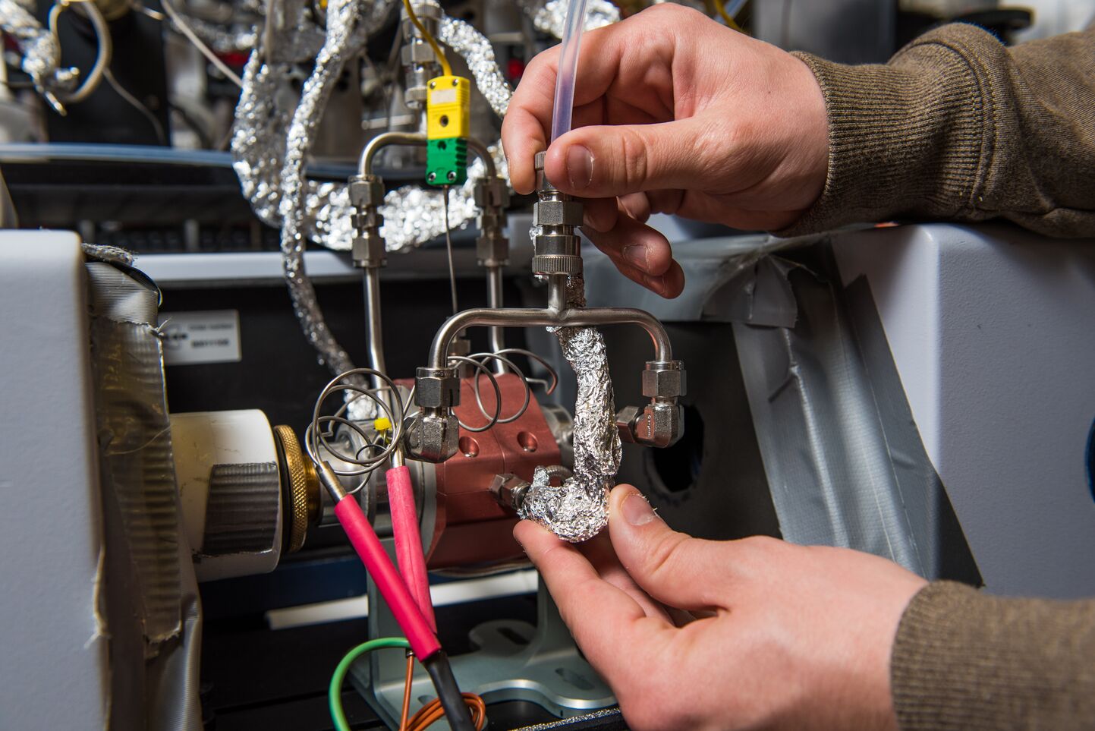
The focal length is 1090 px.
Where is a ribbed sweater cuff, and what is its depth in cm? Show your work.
Position in the image: (902, 131)
Edges: (806, 232), (981, 31)
Size in pixels = √((981 - 806)² + (232 - 31)²) = 267 px
Physical size ≈ 13.5 cm
Distance from the camera = focal length × physical size / size in pixels = 1090 × 13.5 / 267 = 55.1 cm
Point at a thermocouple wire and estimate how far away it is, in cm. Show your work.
Position in the image: (450, 250)
Edges: (445, 187), (454, 313)
Size in pixels = √((454 - 445)² + (313 - 187)²) = 126 px
Physical size ≈ 7.6 cm
Distance from the camera = focal length × physical size / size in pixels = 1090 × 7.6 / 126 = 65.7 cm
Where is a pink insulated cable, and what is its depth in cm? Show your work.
Position in the image: (408, 540)
Edges: (393, 468), (435, 630)
Size in pixels = √((435 - 393)² + (630 - 468)²) = 167 px
Physical size ≈ 7.7 cm
Distance from the camera = focal length × physical size / size in pixels = 1090 × 7.7 / 167 = 50.3 cm
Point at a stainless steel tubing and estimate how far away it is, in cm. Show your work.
Position in the image: (548, 322)
Edges: (434, 335), (659, 322)
Size in pixels = √((659 - 434)² + (335 - 322)²) = 225 px
Physical size ≈ 10.8 cm
Distance from the camera = focal length × physical size / size in pixels = 1090 × 10.8 / 225 = 52.3 cm
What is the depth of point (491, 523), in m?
0.580
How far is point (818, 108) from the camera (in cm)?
54.8
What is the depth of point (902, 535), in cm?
54.9
